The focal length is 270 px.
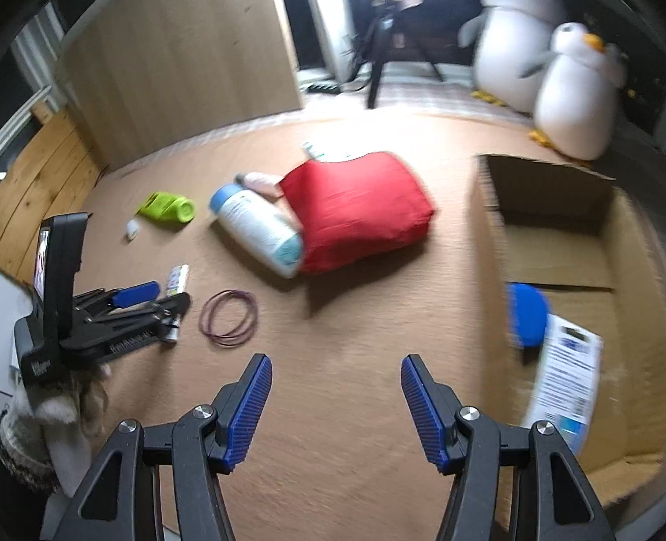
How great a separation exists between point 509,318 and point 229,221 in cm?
24.4

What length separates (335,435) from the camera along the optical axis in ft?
0.53

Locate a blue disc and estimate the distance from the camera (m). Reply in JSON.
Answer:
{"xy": [525, 314], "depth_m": 0.155}

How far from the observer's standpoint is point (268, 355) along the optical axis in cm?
20.1

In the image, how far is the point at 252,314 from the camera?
8.71 inches

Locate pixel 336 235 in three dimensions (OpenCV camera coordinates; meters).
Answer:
(0.002, -0.025, 0.190)

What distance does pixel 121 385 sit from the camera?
8.26 inches

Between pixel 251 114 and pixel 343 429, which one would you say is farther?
pixel 251 114

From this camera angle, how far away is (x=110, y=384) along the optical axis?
0.697 feet

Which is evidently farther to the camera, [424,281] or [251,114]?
[251,114]

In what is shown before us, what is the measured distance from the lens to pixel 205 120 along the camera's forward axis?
41.9 cm

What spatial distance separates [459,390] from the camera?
0.16 m

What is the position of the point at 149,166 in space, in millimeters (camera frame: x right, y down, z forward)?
(-369, -217, 432)

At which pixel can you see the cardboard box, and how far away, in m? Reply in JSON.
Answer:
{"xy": [554, 190], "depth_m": 0.182}

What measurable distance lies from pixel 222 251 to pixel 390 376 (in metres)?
0.20

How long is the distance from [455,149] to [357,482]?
0.34 m

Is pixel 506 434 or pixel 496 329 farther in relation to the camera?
pixel 496 329

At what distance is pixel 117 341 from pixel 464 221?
0.971 feet

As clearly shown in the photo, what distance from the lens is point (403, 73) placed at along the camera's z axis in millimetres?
412

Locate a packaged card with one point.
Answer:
[567,371]
